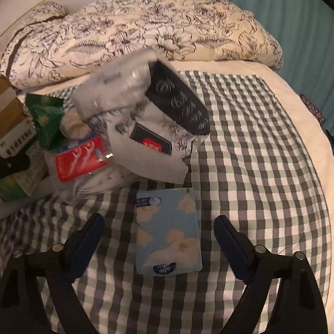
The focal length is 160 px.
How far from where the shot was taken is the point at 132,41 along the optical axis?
30.4cm

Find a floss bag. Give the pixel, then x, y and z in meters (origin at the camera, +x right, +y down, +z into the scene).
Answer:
(80,159), at (-0.074, -0.007, 0.122)

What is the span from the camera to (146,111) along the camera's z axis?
11.2 centimetres

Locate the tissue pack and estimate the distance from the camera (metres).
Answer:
[169, 231], 0.117 metres

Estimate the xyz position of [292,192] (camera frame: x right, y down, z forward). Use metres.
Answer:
(0.148, 0.028, 0.141)

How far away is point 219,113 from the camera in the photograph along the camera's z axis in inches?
8.53

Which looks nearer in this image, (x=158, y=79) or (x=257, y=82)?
(x=158, y=79)

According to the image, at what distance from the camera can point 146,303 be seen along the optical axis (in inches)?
3.85

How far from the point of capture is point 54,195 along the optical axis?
155 millimetres

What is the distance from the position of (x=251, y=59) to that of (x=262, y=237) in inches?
20.56

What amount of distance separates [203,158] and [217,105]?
0.335ft

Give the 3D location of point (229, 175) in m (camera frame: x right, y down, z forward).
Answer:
(0.068, 0.009, 0.161)

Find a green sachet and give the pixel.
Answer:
[46,120]

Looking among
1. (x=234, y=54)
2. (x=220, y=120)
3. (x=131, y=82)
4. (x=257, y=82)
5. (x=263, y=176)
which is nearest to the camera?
(x=131, y=82)

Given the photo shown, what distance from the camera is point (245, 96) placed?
0.24 meters

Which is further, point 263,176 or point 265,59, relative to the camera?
point 265,59

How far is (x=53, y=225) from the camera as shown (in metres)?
0.14

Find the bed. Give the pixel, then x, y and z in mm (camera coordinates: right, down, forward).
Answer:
[250,144], at (108, -30, 184)

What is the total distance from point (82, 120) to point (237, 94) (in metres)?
0.26

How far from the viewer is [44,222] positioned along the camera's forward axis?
137 millimetres

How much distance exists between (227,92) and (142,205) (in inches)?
9.67
